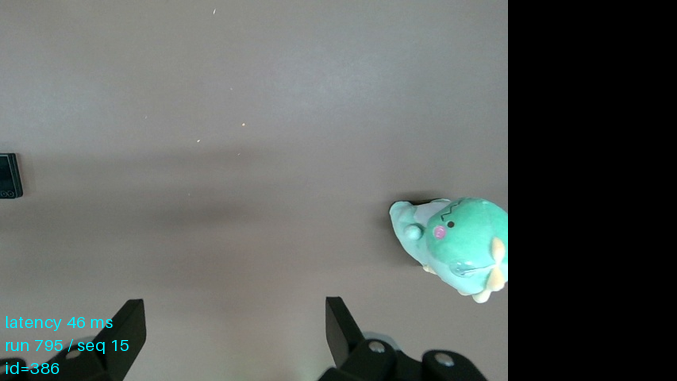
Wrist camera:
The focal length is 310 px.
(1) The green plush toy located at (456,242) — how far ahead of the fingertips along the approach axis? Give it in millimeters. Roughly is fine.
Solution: 208 millimetres
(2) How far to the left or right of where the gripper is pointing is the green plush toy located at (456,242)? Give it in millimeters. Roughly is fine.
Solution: right: 261 millimetres
